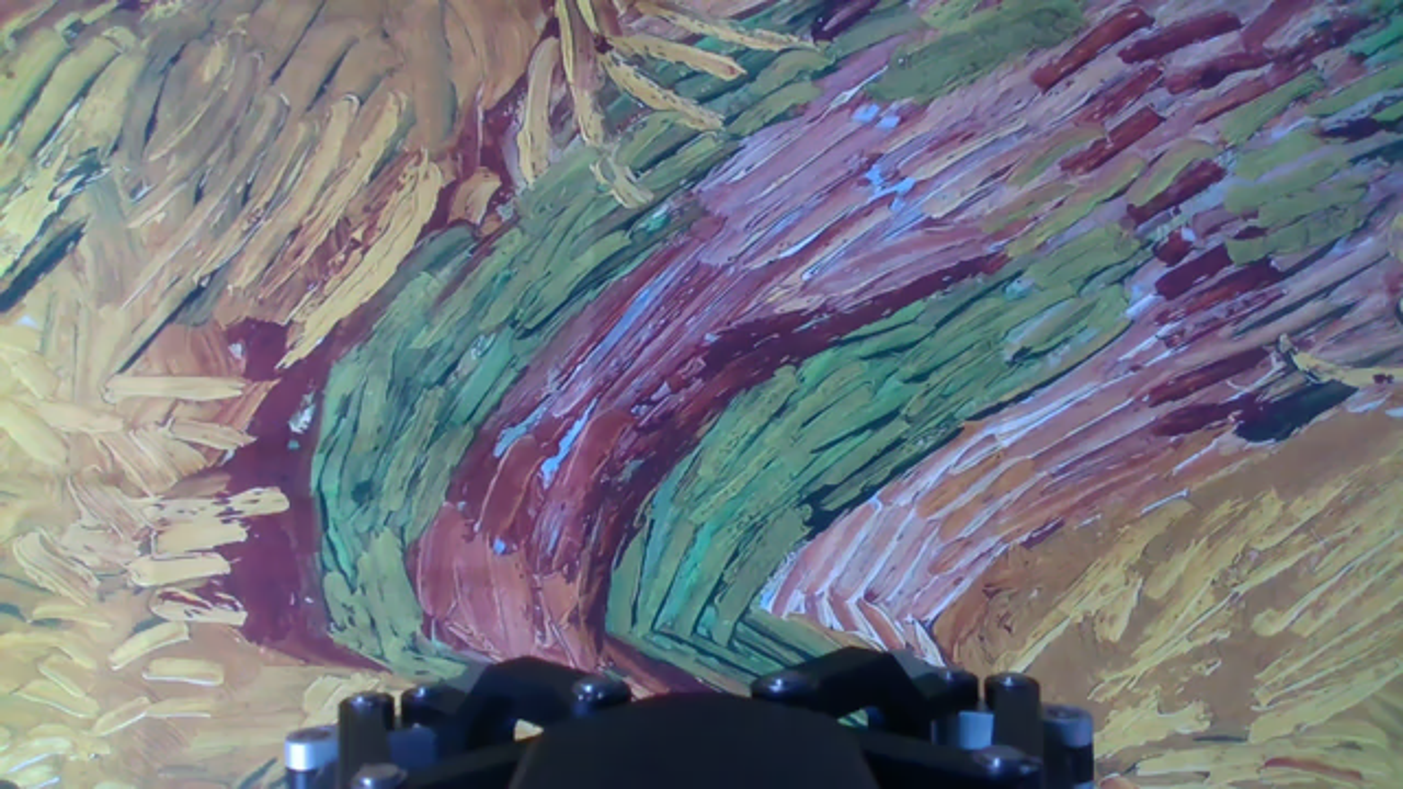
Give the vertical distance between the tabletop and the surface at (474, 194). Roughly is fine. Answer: Its height is 0 cm.
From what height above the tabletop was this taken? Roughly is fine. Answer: It's 42 cm up.
